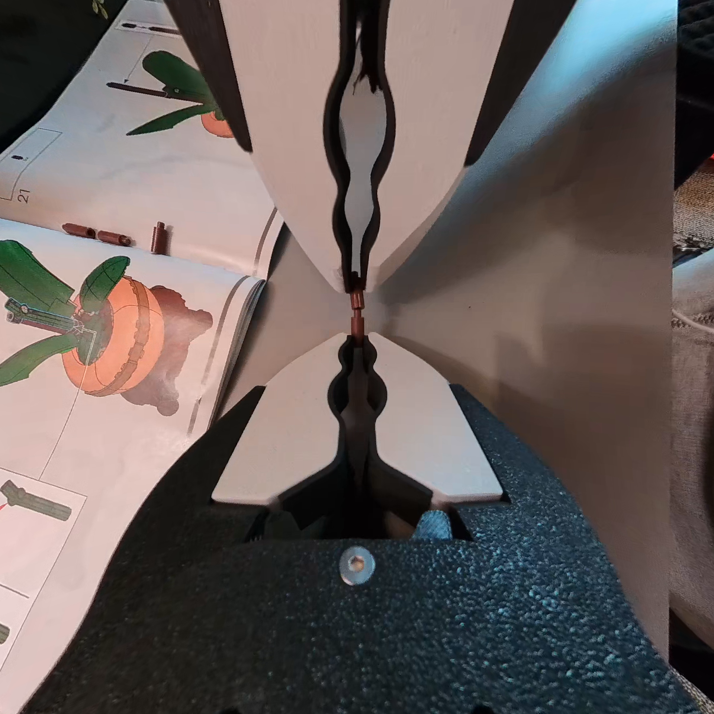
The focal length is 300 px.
the point at (x=509, y=137) vs the point at (x=499, y=459) farther - the point at (x=509, y=137)
the point at (x=587, y=273) range from camera - 0.15 metres
camera proximity the point at (x=100, y=64) vs the point at (x=0, y=20) - the point at (x=0, y=20)
the point at (x=691, y=369) depth value - 0.16 metres
depth of the point at (x=111, y=166) - 0.18 metres
